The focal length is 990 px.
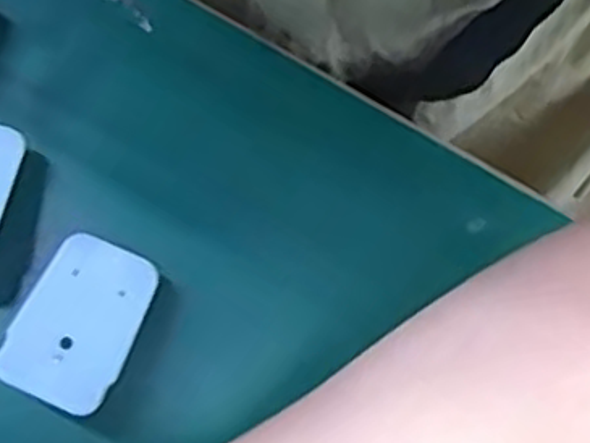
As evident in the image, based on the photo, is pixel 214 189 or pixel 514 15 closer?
pixel 514 15

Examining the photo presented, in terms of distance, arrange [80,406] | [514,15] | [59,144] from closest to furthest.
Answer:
[514,15] < [80,406] < [59,144]

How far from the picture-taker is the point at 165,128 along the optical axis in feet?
1.546

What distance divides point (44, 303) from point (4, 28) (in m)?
0.137

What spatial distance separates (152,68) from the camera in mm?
468

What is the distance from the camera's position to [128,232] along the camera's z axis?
464 millimetres

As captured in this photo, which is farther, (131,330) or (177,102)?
(177,102)

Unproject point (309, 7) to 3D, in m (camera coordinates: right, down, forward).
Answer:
(0.006, -0.086, 0.398)

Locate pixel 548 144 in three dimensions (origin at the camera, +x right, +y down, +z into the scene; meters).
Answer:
(0.126, -0.039, 0.509)

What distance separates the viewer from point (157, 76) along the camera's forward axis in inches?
18.48

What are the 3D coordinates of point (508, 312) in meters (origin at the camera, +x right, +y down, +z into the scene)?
(0.048, 0.021, 0.232)

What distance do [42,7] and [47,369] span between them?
0.173m

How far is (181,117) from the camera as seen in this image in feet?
1.554

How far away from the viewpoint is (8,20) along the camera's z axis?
44.5cm

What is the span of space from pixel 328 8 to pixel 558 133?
16.5 cm

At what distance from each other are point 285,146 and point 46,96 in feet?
0.382

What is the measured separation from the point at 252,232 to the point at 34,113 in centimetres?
11.6

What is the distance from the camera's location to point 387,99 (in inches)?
18.06

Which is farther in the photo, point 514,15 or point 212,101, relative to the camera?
point 212,101

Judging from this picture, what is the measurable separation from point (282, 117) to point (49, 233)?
125 mm

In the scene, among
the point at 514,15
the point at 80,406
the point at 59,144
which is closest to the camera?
the point at 514,15

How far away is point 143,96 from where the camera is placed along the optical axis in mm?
468

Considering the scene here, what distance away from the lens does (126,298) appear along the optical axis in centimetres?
39.5
